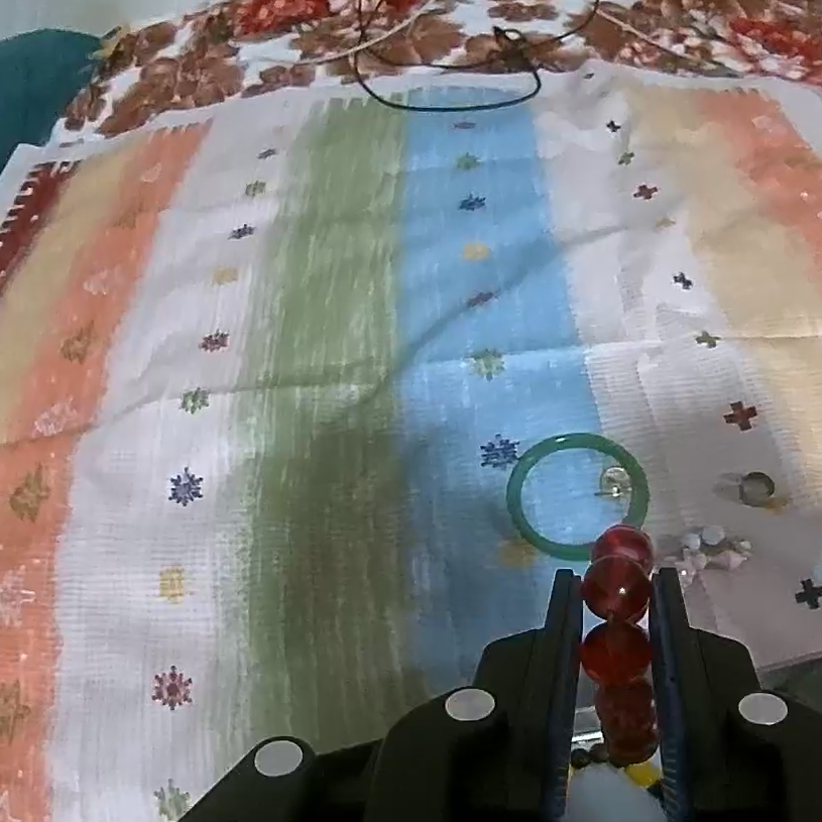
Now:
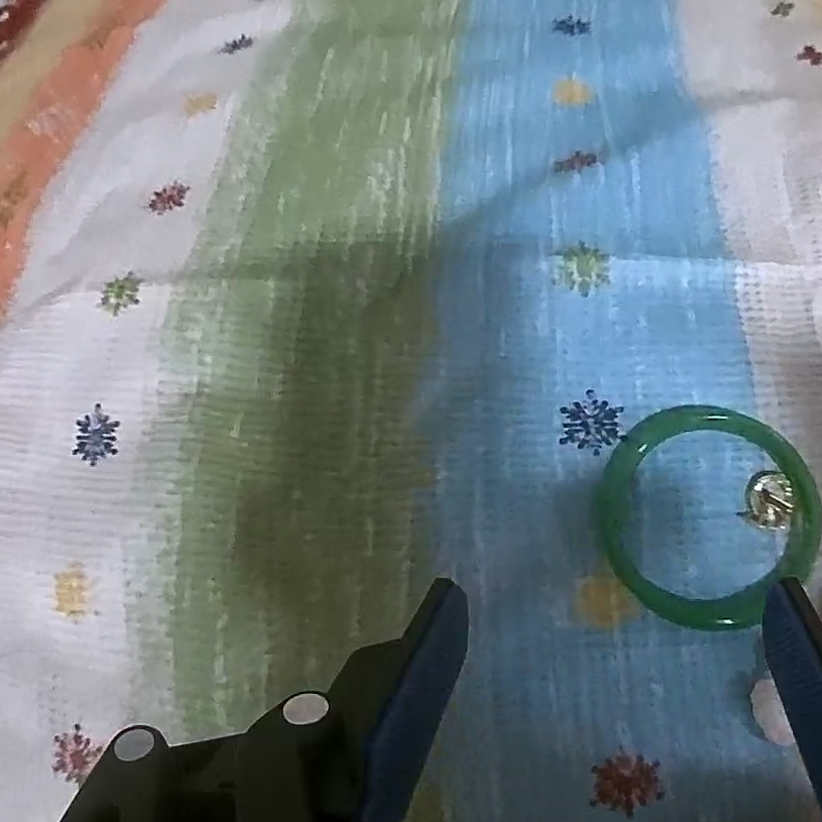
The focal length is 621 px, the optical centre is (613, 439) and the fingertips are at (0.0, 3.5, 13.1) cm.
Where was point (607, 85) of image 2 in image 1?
[499, 243]
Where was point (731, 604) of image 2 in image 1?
[597, 545]
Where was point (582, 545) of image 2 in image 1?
[500, 522]
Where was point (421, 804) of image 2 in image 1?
[410, 683]
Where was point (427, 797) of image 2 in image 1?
[414, 678]
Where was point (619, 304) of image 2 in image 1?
[512, 382]
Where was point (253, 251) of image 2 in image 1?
[282, 371]
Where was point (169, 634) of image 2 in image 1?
[246, 599]
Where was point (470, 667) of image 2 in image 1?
[437, 599]
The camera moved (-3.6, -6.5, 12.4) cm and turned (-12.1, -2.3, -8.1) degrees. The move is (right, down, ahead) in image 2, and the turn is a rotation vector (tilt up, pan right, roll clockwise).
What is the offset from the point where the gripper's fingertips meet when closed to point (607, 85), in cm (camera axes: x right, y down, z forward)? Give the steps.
Same point in image 1: (499, 243)
Lens distortion: too large to triangulate
Estimated depth: about 26.4 cm
Right of the camera: about -0.3 cm
Down from the camera: about -17.1 cm
Offset = (right, down, depth) - fingertips = (-0.3, -17.1, 26.4) - (0.0, 3.5, 13.1) = (-0.3, -20.6, 13.3) cm
Is that point where the fingertips would close? no
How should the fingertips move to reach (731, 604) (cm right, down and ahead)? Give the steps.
Same point in image 1: (597, 545)
Lens distortion: small
Corrected for the turn = (597, 545) rotated by (12.1, 2.3, 8.1) degrees = (617, 412)
Parallax in y = 412 - 604 = -192 px
Pixels from centre = 412 - 439 = -27 px
Depth = (focal length * move down - pixels from centre * move ahead) / parallax = (621 * (-6.5) - (-27) * 12.4) / (-192) = (-4036.5 - (-334.8)) / (-192) = -3701.7 / (-192) = 19.3 cm
Right of the camera: about 3.8 cm
Down from the camera: about 5.3 cm
Offset = (right, down, depth) - fingertips = (3.8, 5.3, 19.3) - (0.0, 3.5, 13.1) = (3.8, 1.8, 6.2) cm
Is that point where the fingertips would close? no
